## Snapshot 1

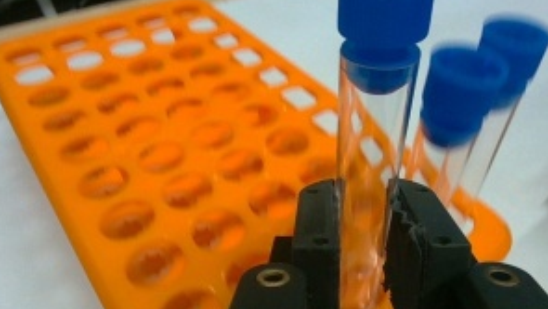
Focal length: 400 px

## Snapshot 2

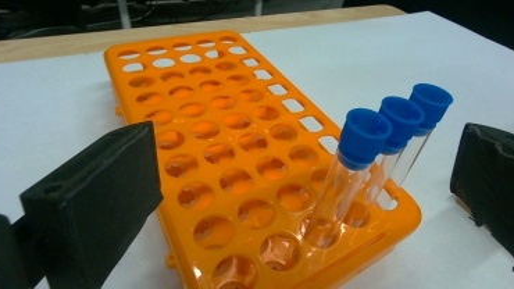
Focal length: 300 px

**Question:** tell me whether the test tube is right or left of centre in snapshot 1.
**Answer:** Right

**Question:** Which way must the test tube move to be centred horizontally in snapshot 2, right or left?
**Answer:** Left

